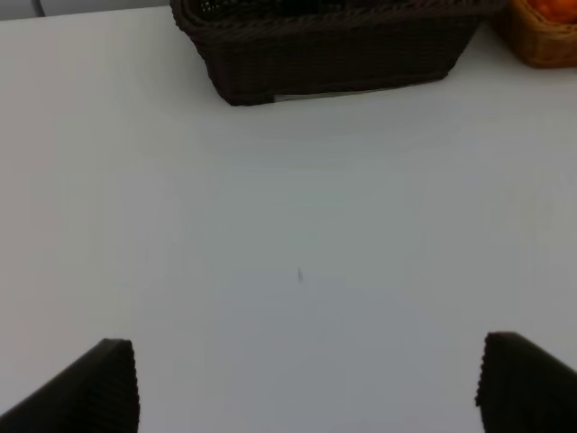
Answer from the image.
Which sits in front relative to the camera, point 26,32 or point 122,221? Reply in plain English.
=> Point 122,221 is closer to the camera.
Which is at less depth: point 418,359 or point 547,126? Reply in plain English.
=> Point 418,359 is closer.
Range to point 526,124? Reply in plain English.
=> Looks like 55 centimetres.
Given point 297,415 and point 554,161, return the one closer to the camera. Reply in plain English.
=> Pretty sure it's point 297,415.
